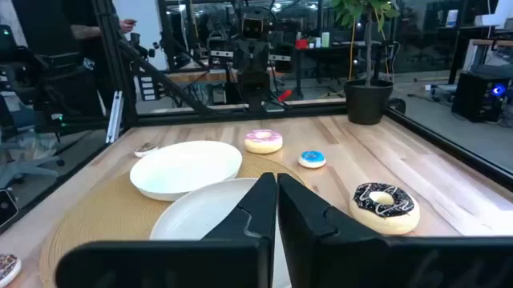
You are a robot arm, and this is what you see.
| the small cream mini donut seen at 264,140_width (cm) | 8 |
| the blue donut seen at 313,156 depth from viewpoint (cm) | 49 |
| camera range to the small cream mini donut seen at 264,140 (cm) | 54 |
